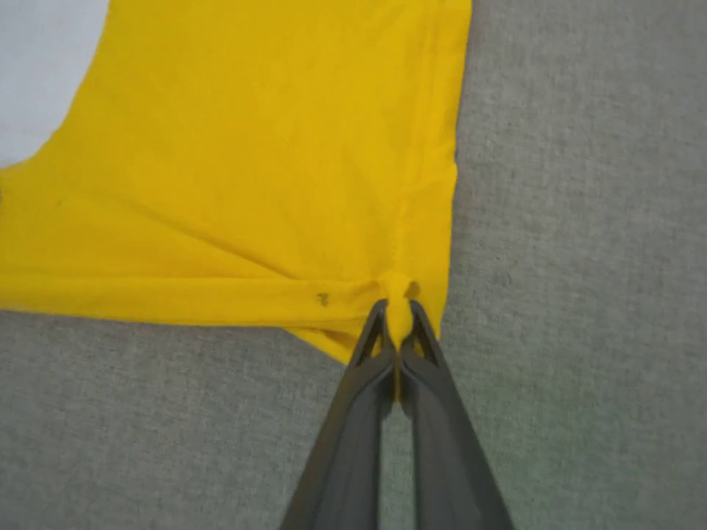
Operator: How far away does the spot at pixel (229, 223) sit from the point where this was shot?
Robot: Approx. 12.8 cm.
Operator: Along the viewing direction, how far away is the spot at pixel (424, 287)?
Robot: Approx. 11.6 cm.
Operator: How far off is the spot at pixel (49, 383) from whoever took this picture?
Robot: Approx. 13.4 cm.
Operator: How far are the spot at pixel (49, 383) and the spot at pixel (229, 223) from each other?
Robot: Approx. 8.4 cm.
